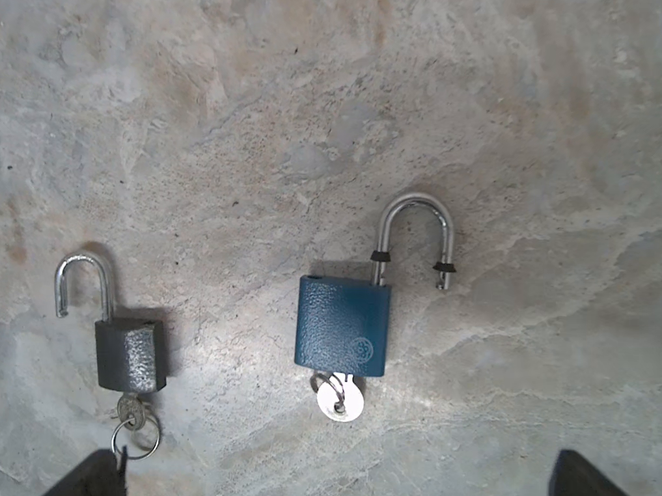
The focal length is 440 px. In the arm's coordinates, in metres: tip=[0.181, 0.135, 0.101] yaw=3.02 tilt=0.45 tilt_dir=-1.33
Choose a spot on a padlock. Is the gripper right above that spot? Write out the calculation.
Padlock: pixel (345, 308)
Where the gripper would land: (356, 350)
Offset right in the picture ≈ -0.005 m
Offset up in the picture ≈ 0.017 m
Picture right, in the arm's axes = (cos(yaw), sin(yaw)) = (cos(3.02), sin(3.02)) = (-0.993, 0.121)
Picture up, in the arm's axes = (-sin(yaw), cos(yaw)) = (-0.121, -0.993)
Move = offset right * picture right + offset up * picture up = -0.005 * (-0.993, 0.121) + 0.017 * (-0.121, -0.993) = (0.003, -0.017) m
Goal = tip + move = (0.181, 0.135) + (0.003, -0.017) = (0.184, 0.118) m
Distance to move = sqrt(0.003^2 + (-0.017)^2) = 0.017 m
Lined up (within 0.02 m)? 0.017 < 0.02, so yes
